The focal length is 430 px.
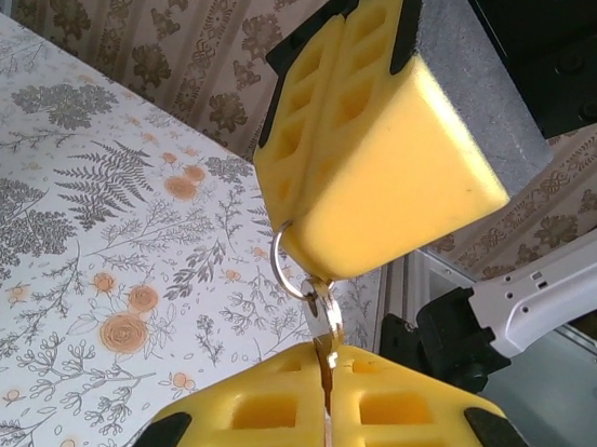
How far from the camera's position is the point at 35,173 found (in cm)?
44.4

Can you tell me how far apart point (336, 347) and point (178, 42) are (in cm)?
67.1

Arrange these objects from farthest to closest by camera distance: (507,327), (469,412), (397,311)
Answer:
(397,311) → (507,327) → (469,412)

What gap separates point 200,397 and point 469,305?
0.40 metres

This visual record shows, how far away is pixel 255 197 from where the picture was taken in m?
0.61

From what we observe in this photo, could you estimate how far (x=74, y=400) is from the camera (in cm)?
33.1

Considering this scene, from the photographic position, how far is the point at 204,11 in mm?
616

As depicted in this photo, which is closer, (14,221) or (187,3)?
(14,221)

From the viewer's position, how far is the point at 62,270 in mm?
392

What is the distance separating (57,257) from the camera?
0.40m

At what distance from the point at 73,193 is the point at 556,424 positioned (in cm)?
69.9

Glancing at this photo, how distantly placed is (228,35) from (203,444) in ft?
2.15

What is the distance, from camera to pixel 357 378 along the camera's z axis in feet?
0.24

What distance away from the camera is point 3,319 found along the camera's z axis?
34.2 cm

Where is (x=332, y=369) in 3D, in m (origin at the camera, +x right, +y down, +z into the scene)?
(0.006, 0.027, 0.077)

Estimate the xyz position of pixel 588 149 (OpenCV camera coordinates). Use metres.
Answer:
(0.430, -0.109, 0.604)

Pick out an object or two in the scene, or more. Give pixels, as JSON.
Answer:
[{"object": "key", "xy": [324, 324]}]

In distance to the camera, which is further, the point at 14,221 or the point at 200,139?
the point at 200,139
